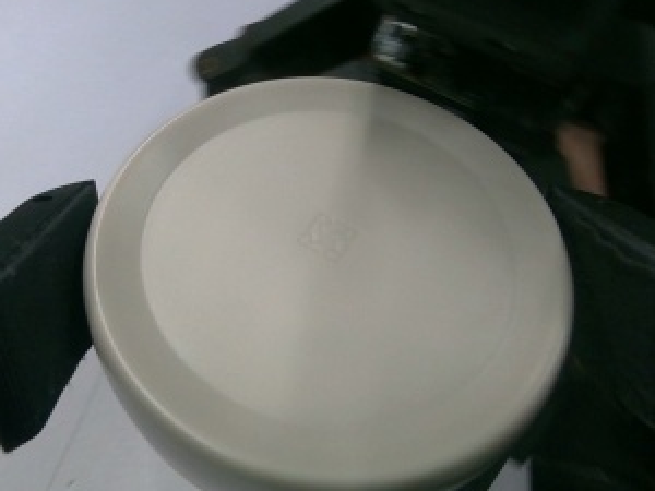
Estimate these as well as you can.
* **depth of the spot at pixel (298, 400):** 7.0 cm
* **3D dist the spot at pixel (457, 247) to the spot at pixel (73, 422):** 20.1 cm
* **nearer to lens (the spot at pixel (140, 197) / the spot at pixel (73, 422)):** the spot at pixel (140, 197)
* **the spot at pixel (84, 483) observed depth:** 19.3 cm
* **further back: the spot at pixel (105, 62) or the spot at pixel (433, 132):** the spot at pixel (105, 62)
